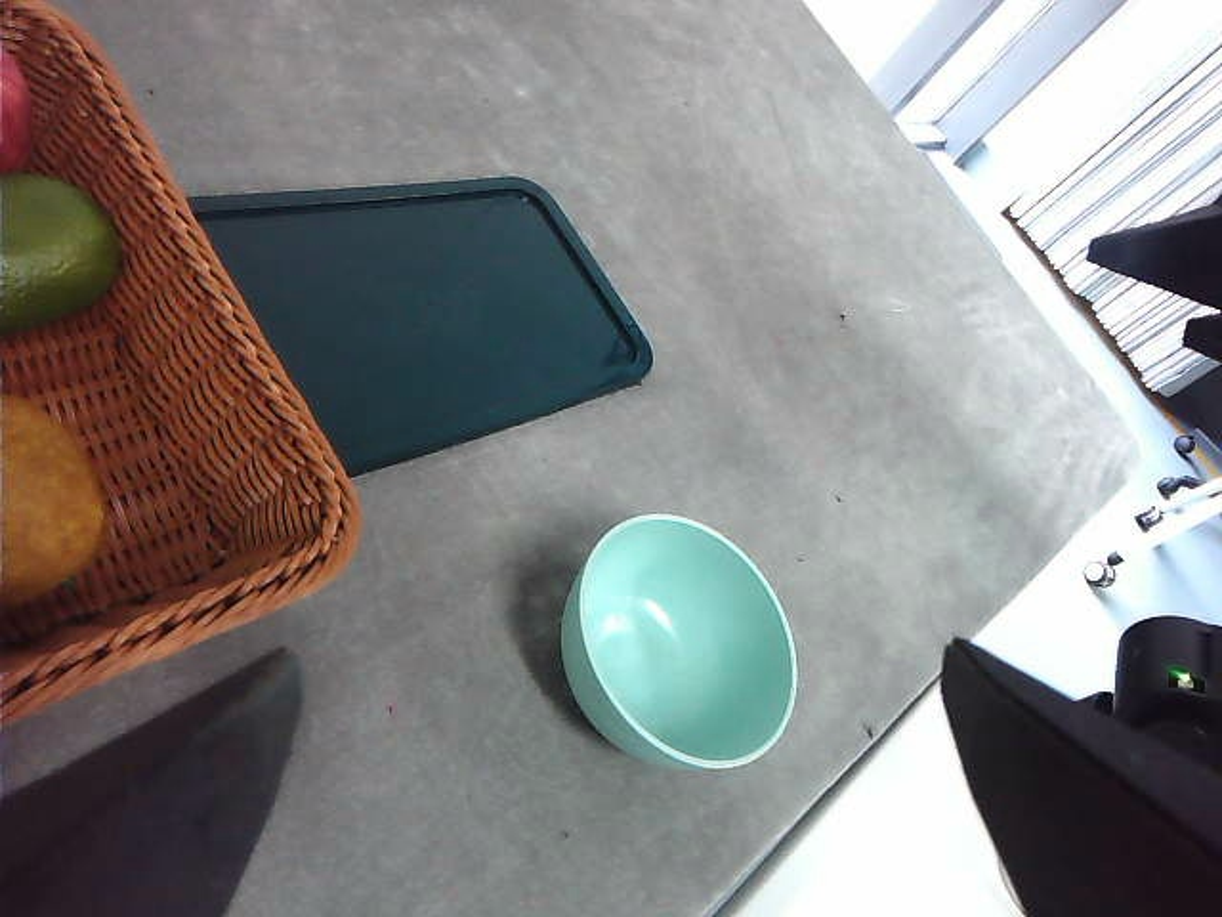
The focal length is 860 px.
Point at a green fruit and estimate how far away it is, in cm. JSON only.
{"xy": [58, 237], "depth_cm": 32.1}
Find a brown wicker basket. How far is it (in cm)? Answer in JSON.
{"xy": [235, 516], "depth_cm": 34.1}
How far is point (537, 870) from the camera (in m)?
0.357
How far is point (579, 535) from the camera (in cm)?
46.0
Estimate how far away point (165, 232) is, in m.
0.346
